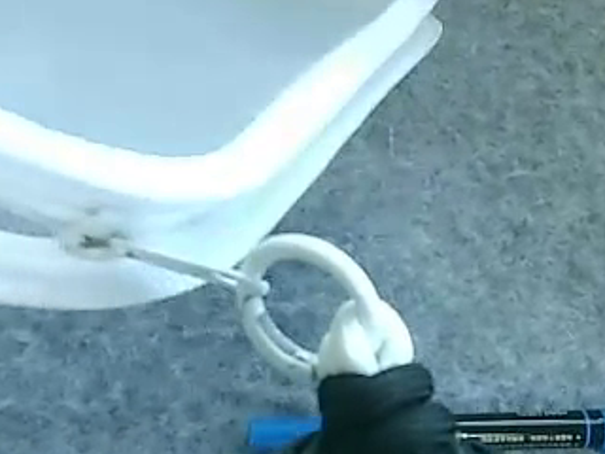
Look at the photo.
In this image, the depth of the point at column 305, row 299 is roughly 258 mm.
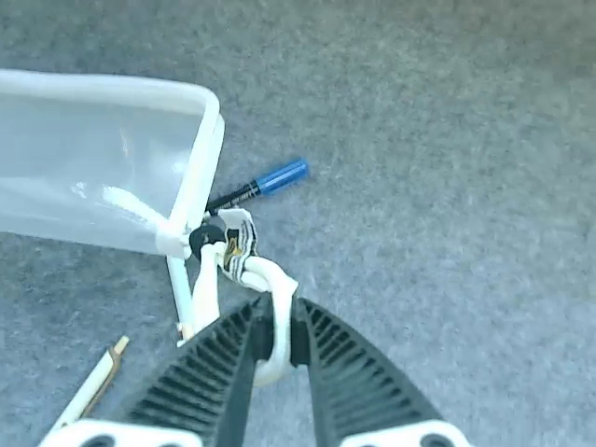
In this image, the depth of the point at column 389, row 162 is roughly 334 mm.
